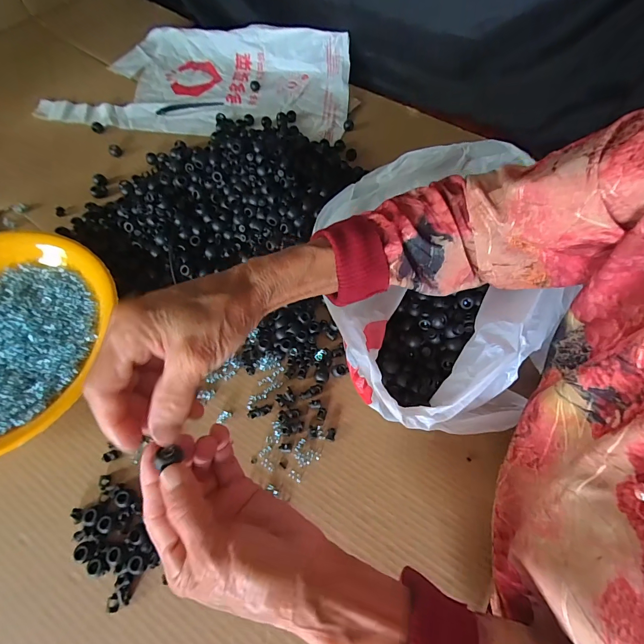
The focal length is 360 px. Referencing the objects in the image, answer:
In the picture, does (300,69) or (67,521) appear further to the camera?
(300,69)

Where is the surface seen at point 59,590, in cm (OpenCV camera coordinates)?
(-21.0, 21.5, 28.9)

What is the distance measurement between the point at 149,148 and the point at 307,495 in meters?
0.521

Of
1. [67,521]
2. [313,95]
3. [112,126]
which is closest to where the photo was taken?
[67,521]

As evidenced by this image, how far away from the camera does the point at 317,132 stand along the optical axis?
21.61 inches

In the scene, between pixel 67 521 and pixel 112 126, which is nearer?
pixel 67 521

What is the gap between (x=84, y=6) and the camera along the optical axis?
68.9 centimetres

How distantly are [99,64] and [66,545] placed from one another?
71.6cm

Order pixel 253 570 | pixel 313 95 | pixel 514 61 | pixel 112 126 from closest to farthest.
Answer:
pixel 253 570 < pixel 514 61 < pixel 112 126 < pixel 313 95

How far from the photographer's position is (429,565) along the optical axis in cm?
30.3

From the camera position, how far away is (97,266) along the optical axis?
0.386 metres

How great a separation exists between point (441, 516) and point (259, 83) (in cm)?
67.1

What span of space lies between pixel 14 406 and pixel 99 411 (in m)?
0.212

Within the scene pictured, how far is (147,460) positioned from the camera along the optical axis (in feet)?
0.694

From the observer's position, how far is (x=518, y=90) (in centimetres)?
49.7

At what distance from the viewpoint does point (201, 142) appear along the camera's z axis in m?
0.532

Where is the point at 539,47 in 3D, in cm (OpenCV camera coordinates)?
(27.8, -35.2, 46.3)

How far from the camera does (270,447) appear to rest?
344 mm

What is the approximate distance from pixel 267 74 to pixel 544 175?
551mm

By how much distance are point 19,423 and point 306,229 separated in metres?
0.336

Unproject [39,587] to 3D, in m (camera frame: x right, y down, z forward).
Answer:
(-0.227, 0.213, 0.290)

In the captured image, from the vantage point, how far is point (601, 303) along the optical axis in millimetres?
255

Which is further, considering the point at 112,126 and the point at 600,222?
the point at 112,126
